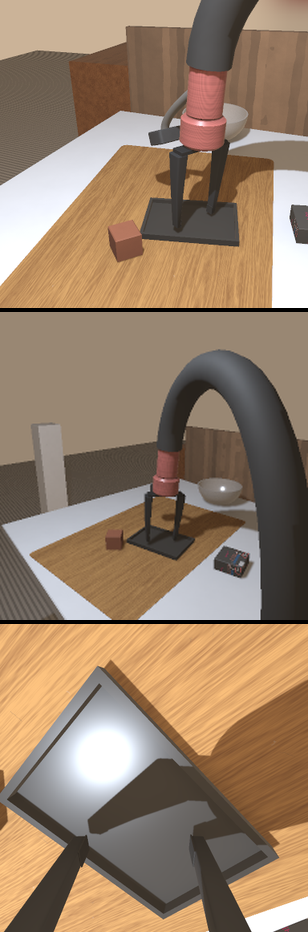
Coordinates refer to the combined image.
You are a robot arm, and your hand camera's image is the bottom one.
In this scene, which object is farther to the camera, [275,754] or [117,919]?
[117,919]

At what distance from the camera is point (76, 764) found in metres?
0.115

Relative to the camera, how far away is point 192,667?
9.3 centimetres

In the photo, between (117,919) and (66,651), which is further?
(117,919)

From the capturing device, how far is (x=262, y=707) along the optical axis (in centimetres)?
9.8

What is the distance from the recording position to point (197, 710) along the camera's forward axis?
101 millimetres

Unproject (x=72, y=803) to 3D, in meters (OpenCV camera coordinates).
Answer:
(-0.052, 0.017, 0.126)

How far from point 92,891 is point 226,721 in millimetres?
165

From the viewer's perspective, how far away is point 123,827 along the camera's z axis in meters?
0.131

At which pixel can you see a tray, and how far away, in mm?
(130, 800), 122 mm

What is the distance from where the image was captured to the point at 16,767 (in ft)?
0.401

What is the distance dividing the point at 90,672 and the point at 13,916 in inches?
9.03

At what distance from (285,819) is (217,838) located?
0.044 m

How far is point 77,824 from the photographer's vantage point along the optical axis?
133mm

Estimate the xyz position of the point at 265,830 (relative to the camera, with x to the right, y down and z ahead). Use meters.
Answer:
(0.073, 0.034, 0.127)

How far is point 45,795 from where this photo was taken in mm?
125
